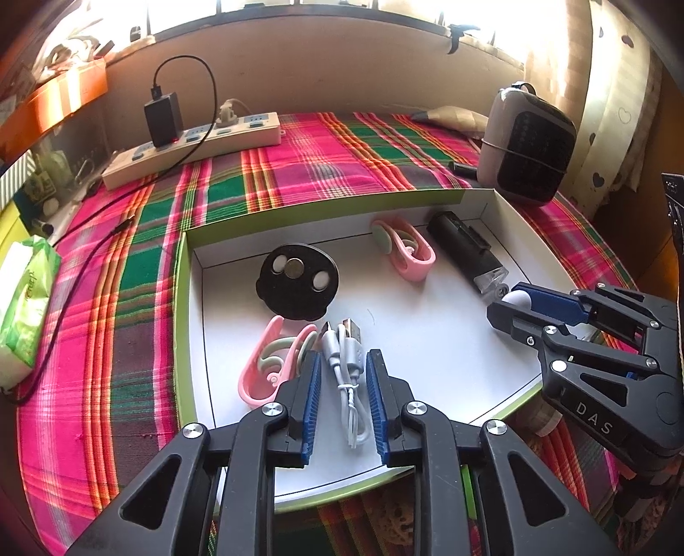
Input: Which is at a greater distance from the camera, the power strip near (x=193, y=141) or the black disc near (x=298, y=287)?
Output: power strip
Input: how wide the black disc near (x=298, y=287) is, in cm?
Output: 4.4
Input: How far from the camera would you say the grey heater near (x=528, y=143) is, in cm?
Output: 18.8
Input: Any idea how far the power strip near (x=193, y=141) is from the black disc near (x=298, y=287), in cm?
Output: 26.1
